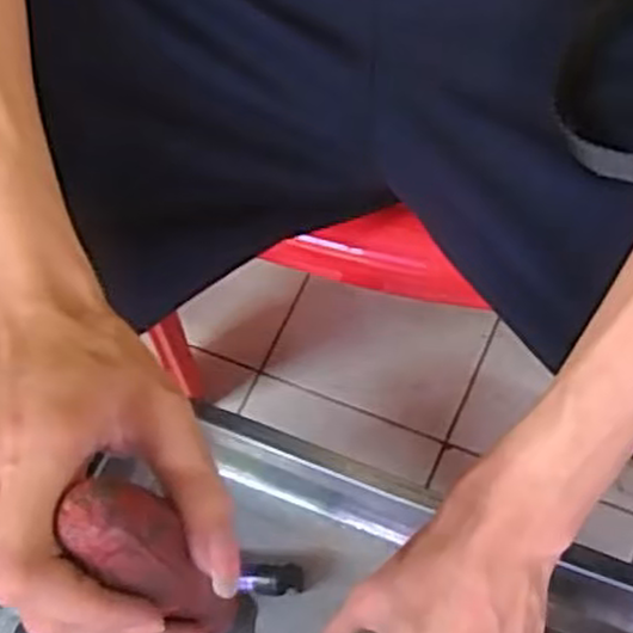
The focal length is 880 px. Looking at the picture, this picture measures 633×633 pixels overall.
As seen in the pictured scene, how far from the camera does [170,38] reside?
15.99 inches

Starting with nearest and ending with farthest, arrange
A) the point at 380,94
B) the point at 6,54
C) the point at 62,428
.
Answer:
1. the point at 62,428
2. the point at 6,54
3. the point at 380,94

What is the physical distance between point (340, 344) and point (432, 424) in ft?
0.418

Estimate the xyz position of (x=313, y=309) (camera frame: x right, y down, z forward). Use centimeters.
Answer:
(0.0, -0.2, 91.7)

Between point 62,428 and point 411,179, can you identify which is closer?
point 62,428

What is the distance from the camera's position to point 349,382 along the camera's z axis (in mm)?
883

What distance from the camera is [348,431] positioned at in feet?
2.823

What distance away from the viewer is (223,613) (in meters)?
0.302

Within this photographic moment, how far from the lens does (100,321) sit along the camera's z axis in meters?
0.321

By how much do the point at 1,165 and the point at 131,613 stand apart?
17.2cm

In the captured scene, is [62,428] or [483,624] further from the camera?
[483,624]

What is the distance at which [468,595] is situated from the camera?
36.0 cm

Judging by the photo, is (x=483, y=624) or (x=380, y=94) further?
(x=380, y=94)

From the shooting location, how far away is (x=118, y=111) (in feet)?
1.340

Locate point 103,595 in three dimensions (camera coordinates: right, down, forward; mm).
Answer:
(-61, 80, 247)

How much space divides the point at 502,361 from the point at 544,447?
523 millimetres

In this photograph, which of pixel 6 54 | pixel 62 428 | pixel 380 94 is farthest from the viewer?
pixel 380 94

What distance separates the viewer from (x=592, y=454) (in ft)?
1.137

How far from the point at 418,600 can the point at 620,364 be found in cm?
13.5

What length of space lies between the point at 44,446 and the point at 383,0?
0.812 ft

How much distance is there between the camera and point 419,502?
19.98 inches

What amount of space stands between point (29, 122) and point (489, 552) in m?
0.247

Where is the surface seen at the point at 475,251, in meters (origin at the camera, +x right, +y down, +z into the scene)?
(0.071, -0.027, 0.391)
